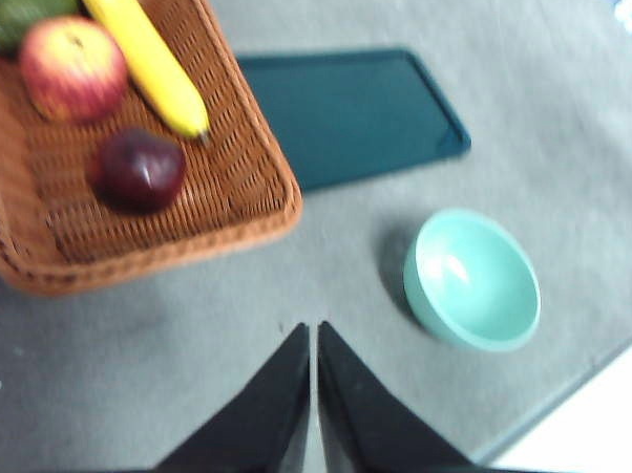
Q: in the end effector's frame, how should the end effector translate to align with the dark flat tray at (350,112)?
right by 36mm, then up by 3mm
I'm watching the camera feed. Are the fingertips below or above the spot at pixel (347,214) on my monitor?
below
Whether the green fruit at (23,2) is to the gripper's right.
no
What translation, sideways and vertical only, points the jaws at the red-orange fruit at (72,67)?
left by 161mm, then up by 56mm
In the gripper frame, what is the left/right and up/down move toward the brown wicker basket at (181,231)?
left by 103mm, then down by 64mm
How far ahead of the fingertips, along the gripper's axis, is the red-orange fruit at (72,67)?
228mm
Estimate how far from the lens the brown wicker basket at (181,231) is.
365mm
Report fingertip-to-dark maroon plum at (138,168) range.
226mm
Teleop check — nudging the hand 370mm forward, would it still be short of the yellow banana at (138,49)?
no
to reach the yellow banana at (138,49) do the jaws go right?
no
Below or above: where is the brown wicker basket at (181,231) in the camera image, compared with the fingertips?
above
